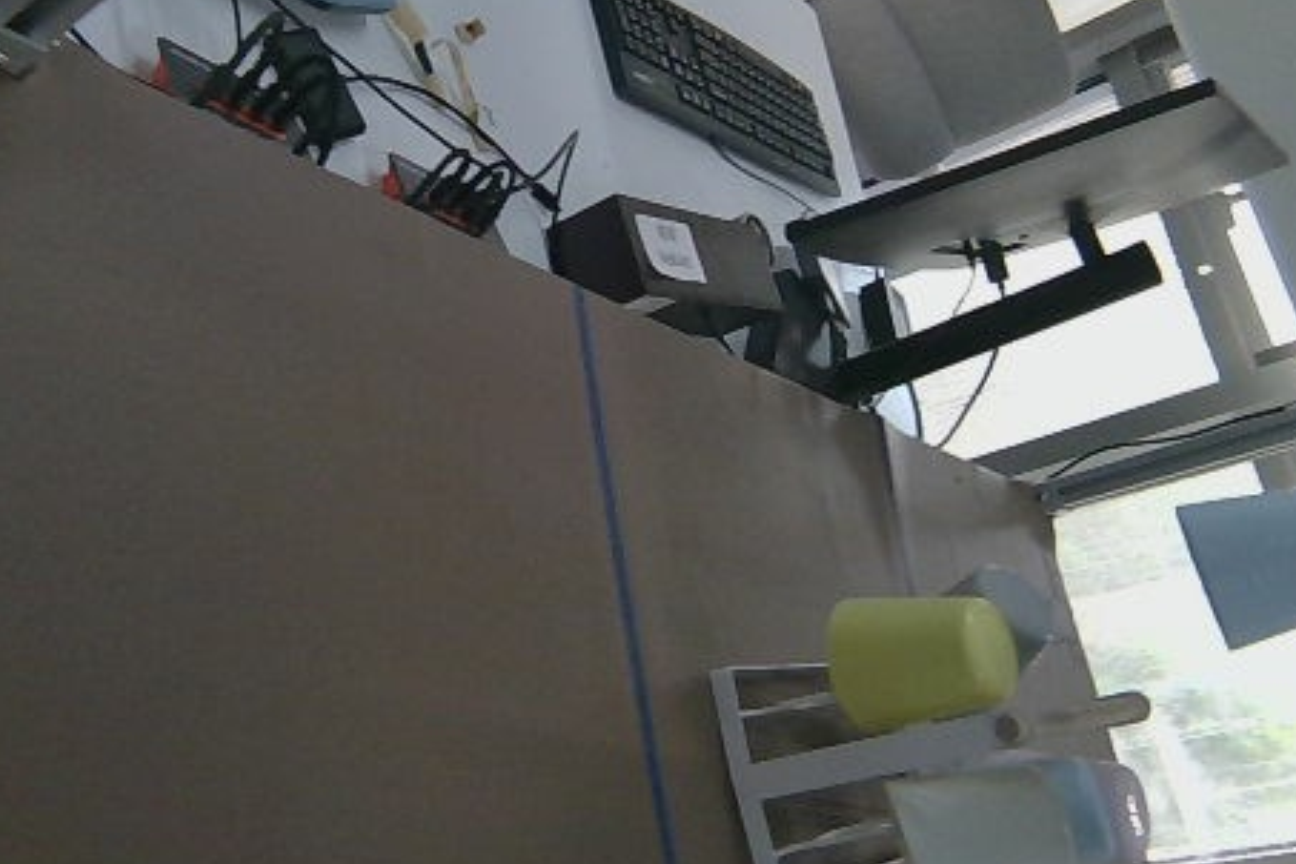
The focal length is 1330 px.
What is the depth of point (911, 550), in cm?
109.1
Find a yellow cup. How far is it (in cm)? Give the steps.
Position in the image: (908, 659)
Edges: (831, 666), (1017, 666)
Size in pixels = 1017 - 831 = 186 px
Actual size ≈ 10.0 cm
Distance from the camera = focal length × actual size / size in pixels = 1330 × 10.0 / 186 = 71.5 cm
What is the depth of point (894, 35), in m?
2.45
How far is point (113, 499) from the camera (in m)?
0.50
